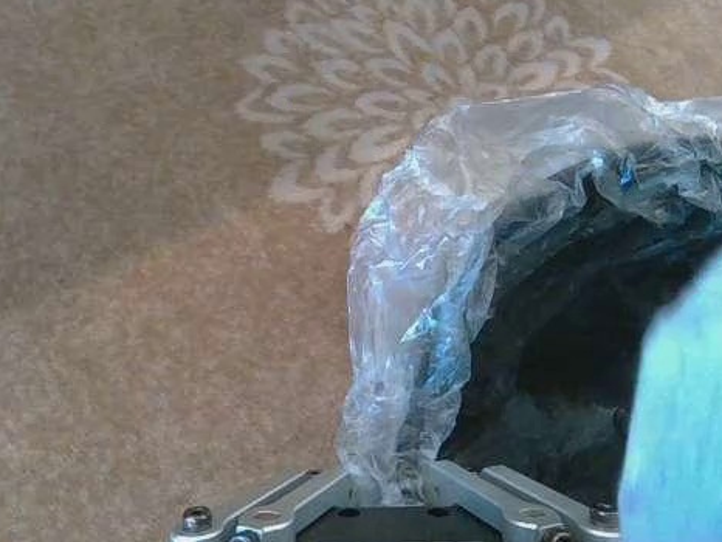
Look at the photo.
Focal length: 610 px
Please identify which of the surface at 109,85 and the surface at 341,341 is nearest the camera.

The surface at 341,341 is closest.

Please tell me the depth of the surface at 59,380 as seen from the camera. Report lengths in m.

0.433 metres or so.

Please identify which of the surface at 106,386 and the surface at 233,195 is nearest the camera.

The surface at 106,386 is closest.

